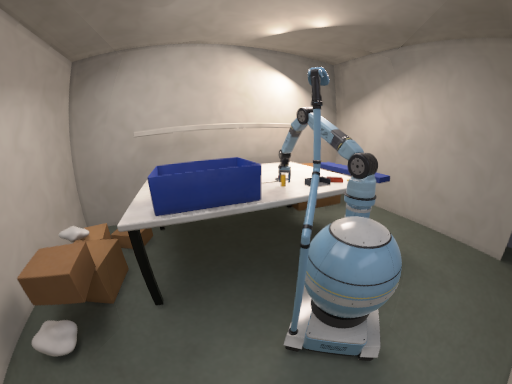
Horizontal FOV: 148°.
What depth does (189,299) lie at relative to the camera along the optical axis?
1.308m

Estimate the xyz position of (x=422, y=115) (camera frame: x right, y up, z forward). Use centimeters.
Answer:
(230.9, 106.1, 191.8)

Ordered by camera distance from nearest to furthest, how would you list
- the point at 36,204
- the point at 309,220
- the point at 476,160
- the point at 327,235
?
the point at 309,220 < the point at 327,235 < the point at 36,204 < the point at 476,160

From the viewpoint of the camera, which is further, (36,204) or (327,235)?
(36,204)

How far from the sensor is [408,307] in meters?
0.995

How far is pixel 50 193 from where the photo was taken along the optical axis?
143.9cm

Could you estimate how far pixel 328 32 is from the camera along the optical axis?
1.965 metres

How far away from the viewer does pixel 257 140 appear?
10.105ft

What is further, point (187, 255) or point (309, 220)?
point (187, 255)

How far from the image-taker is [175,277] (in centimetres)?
154.9

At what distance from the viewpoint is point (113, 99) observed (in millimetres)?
2076

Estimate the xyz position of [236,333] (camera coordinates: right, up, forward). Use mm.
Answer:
(-123, -895, 1029)

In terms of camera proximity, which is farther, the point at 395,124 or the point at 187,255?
the point at 395,124

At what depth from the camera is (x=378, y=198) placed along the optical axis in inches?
115.56

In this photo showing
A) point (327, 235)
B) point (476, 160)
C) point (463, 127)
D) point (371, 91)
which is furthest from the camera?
point (371, 91)

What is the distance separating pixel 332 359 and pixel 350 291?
0.567 meters

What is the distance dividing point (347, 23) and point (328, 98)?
179.1 centimetres

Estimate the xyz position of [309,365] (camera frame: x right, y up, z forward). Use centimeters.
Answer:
(29.6, -95.9, 77.1)

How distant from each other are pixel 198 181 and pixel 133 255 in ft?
4.764

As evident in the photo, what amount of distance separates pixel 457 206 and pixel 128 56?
494.8 cm

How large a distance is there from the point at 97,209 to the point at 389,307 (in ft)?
12.111

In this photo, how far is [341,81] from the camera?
3193 millimetres

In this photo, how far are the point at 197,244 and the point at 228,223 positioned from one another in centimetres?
62.2
